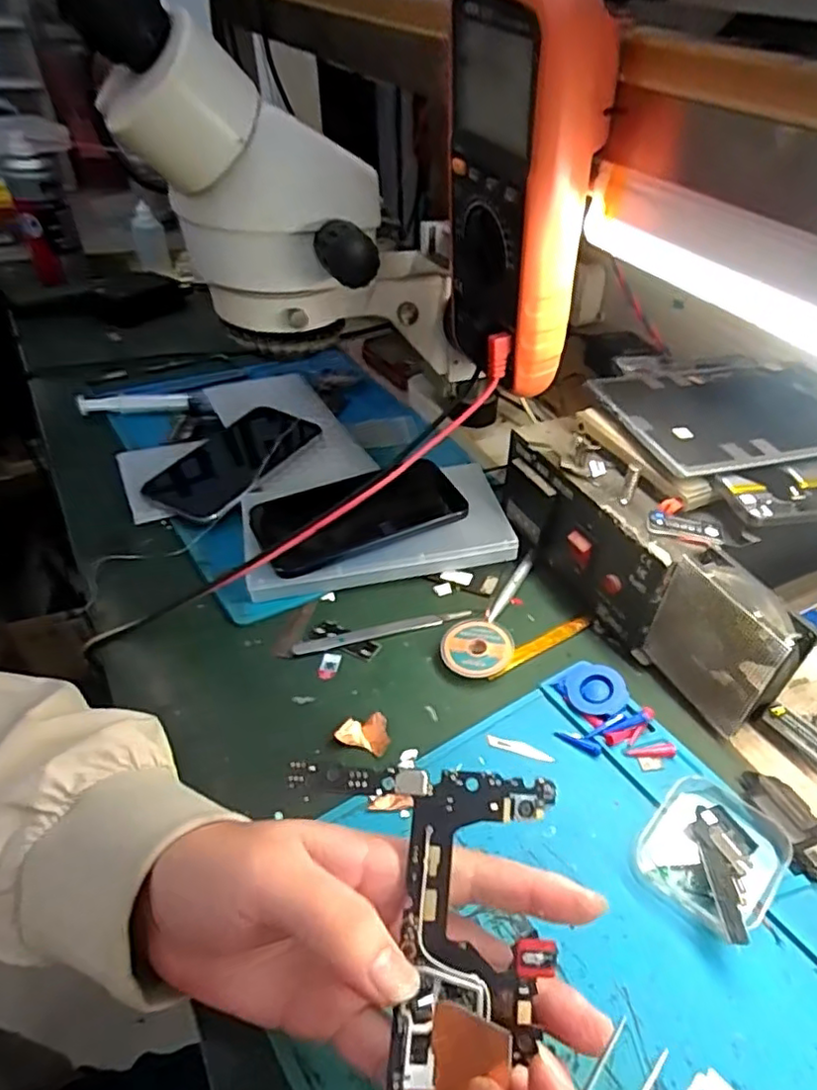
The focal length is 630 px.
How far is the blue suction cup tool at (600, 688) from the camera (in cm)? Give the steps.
Edge pixels: (564, 692), (629, 692)
True size across the line of sight ~ 3.9 cm
Size in pixels = 629 - 564 = 65 px
Depth = focal length * true size / size in pixels = 630 * 3.9 / 65 = 37.8 cm
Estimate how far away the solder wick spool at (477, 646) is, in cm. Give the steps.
Edge pixels: (439, 649), (515, 649)
True size across the line of sight ~ 4.9 cm
Size in pixels = 515 - 439 = 76 px
Depth = focal length * true size / size in pixels = 630 * 4.9 / 76 = 40.6 cm
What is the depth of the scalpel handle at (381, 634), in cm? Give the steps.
Edge pixels: (289, 650), (453, 618)
True size across the line of sight ~ 11.0 cm
Size in pixels = sqrt((453 - 289)**2 + (650 - 618)**2) = 167 px
Depth = focal length * true size / size in pixels = 630 * 11.0 / 167 = 41.5 cm
